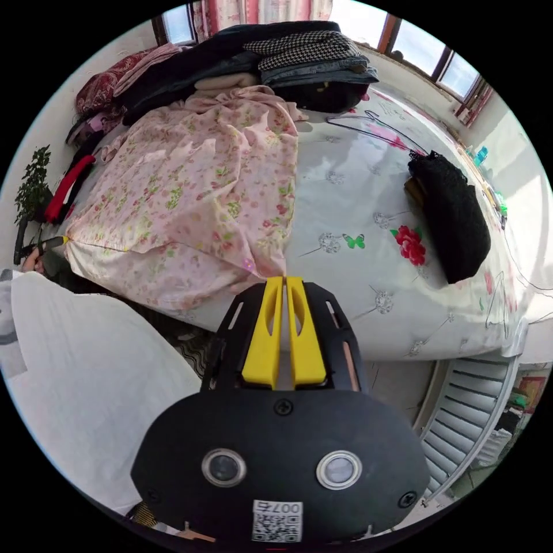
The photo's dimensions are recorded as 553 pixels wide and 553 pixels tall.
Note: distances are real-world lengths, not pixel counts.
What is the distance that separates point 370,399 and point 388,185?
38.5 cm

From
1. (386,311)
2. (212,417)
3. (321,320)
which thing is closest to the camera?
(212,417)

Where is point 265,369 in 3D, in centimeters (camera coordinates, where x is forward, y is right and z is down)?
(6.2, -0.6, 3.6)

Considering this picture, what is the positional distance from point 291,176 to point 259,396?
291 mm

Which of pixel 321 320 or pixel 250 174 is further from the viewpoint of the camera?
pixel 250 174

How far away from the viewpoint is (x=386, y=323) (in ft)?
0.679

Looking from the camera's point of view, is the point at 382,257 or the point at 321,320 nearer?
the point at 321,320

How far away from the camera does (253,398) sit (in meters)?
0.047

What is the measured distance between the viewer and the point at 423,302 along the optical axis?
21.4cm

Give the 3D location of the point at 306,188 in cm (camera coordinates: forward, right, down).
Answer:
(24.4, 4.6, -15.7)

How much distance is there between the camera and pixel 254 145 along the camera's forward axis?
25.1cm

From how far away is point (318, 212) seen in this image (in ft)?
0.774

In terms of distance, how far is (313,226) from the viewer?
23.1 cm

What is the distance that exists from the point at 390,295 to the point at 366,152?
0.336 metres

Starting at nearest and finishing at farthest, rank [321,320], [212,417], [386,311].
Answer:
[212,417]
[321,320]
[386,311]

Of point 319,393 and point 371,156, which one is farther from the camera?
point 371,156

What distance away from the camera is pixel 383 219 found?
0.242 metres

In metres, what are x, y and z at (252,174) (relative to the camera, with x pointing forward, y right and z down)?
(0.238, -0.044, -0.183)

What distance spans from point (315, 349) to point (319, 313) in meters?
0.022

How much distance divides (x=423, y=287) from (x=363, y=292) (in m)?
0.136

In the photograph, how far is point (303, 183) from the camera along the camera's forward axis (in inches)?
9.69

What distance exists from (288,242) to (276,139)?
24.5 cm

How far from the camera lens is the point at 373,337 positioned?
0.205 m
